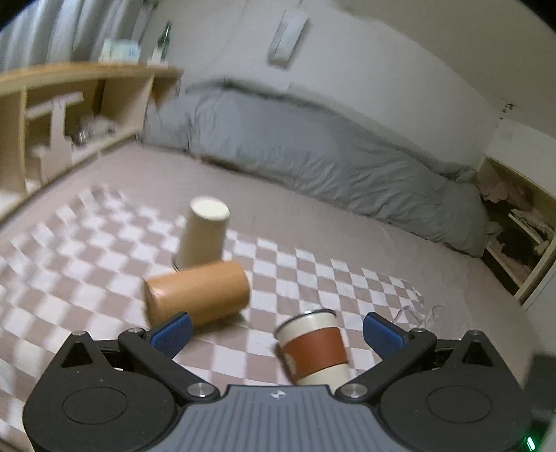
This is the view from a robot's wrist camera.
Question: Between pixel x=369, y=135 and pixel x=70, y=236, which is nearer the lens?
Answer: Pixel x=70, y=236 is closest.

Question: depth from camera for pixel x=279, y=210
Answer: Somewhere near 32.8 inches.

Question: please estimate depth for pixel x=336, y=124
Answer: Close to 44.7 inches.

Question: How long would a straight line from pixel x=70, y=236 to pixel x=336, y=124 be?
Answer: Roughly 47.0 inches.

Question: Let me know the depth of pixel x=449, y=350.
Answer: It's 3.2 inches away.

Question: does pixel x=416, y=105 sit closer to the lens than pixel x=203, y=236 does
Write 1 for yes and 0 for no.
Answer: 0

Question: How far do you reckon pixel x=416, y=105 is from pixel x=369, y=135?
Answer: About 15.6 inches.

